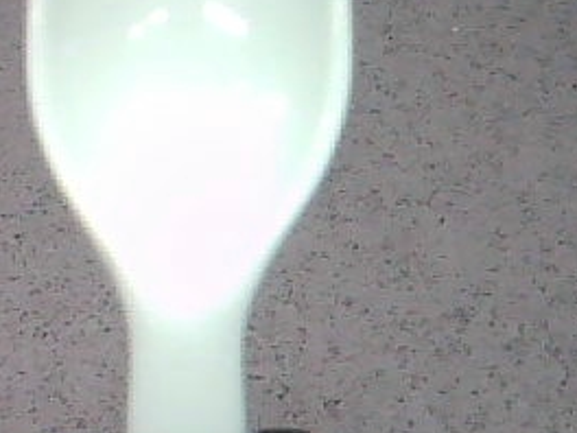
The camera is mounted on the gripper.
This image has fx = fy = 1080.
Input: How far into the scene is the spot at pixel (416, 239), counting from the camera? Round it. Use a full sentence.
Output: The distance between the lens and the spot at pixel (416, 239) is 0.49 m.
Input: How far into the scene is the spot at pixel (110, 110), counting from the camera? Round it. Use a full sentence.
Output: The distance between the lens and the spot at pixel (110, 110) is 0.14 m.
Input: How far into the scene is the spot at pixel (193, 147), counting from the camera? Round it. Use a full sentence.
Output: The distance between the lens and the spot at pixel (193, 147) is 0.14 m.
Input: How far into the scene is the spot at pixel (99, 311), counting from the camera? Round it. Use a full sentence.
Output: The distance between the lens and the spot at pixel (99, 311) is 0.44 m.
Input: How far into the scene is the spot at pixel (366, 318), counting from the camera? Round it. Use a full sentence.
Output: The distance between the lens and the spot at pixel (366, 318) is 0.46 m.
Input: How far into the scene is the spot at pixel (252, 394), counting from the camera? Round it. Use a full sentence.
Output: The distance between the lens and the spot at pixel (252, 394) is 0.43 m.
